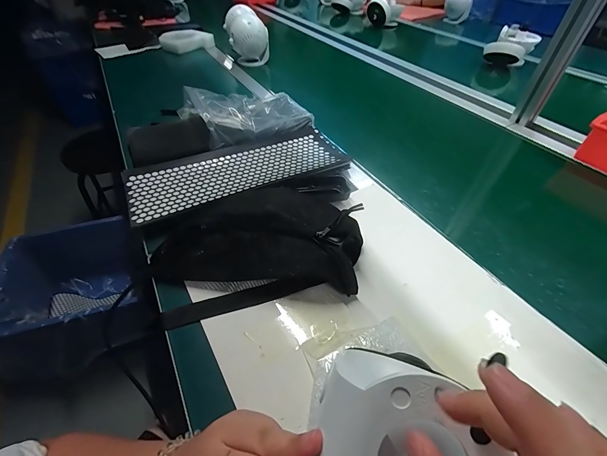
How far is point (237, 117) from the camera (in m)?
0.582
